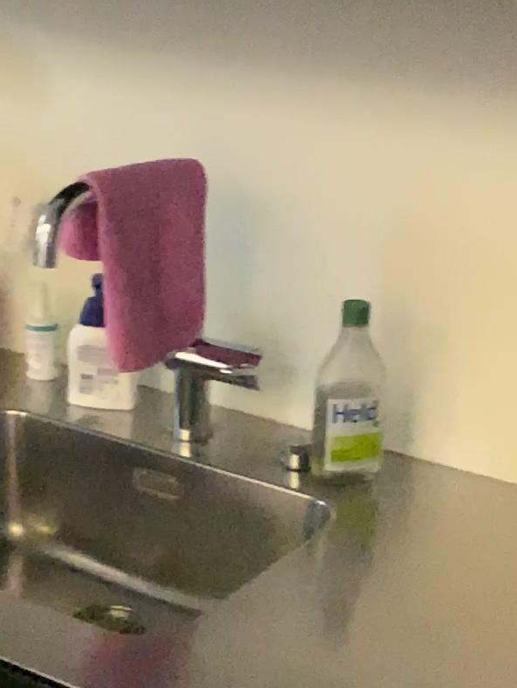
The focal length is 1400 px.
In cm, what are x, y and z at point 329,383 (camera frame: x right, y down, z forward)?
(8, 4, 152)

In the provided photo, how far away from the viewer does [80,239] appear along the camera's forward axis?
4.74 ft

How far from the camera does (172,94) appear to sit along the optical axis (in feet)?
5.44

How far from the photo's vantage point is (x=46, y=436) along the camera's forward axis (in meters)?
1.69

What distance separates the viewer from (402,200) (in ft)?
5.02

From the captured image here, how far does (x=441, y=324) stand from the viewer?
154 centimetres

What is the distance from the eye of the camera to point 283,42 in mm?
1561

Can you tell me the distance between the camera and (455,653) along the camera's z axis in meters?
1.20

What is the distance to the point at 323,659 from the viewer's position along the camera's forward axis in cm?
118

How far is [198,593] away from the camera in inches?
61.2
